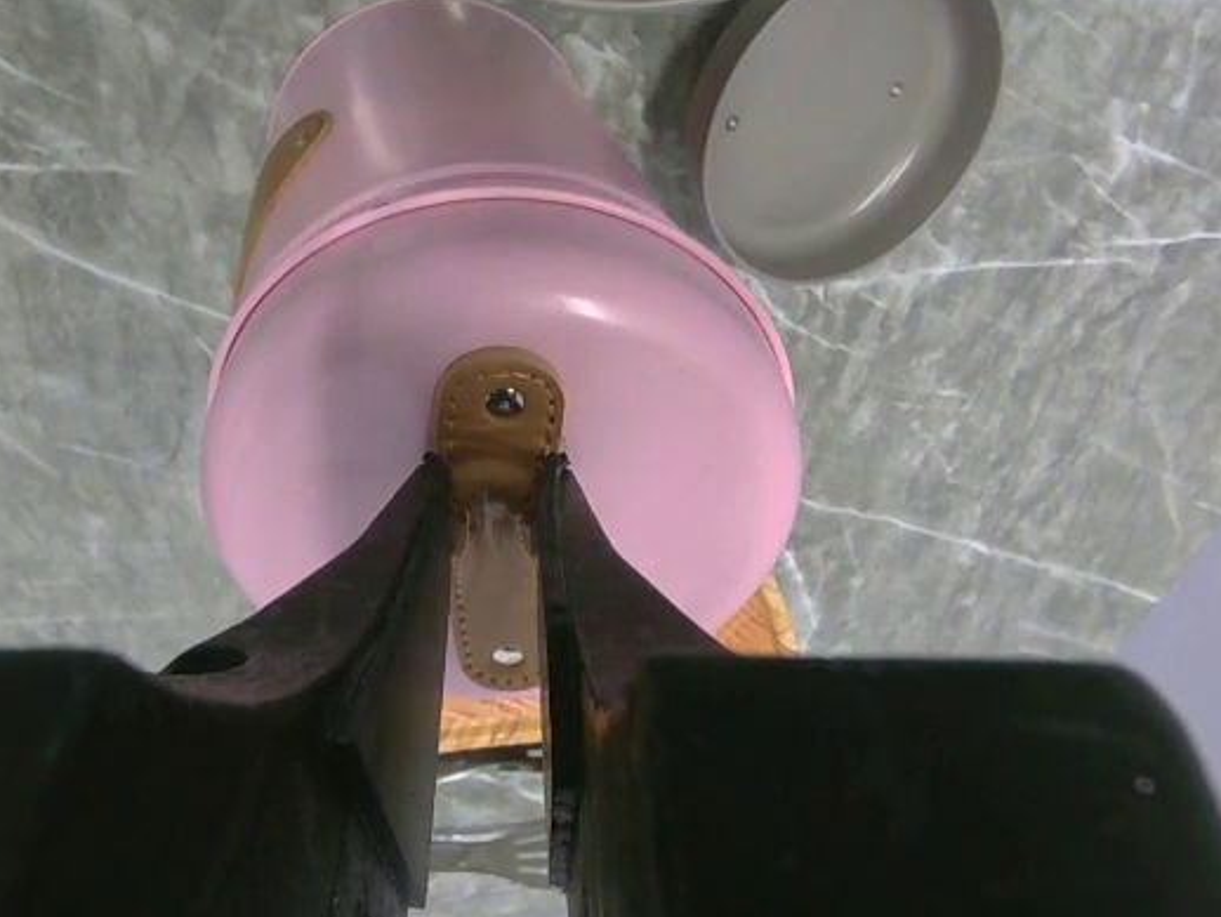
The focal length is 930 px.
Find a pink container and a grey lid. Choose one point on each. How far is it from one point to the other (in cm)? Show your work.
Pink container: at (465, 215), depth ~ 14.1 cm
Grey lid: at (847, 88), depth ~ 31.1 cm
Difference in the image plane ~ 13.7 cm
Depth difference = 31.1 - 14.1 = 17.0 cm
Distance = sqrt(difference in the image plane**2 + depth difference**2) = sqrt(13.7**2 + 17.0**2) = 21.8 cm
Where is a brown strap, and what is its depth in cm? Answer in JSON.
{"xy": [500, 404], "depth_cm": 14.2}
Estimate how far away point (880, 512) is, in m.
0.450
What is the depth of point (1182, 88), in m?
0.342
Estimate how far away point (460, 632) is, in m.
0.158
